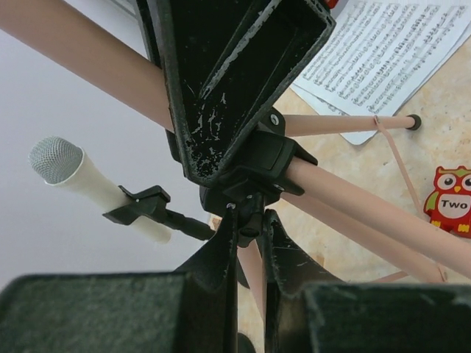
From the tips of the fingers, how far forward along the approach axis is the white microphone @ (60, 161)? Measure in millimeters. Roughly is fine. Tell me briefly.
That'd be 129mm.
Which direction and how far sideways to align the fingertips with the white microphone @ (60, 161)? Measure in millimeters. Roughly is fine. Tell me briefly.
189mm left or so.
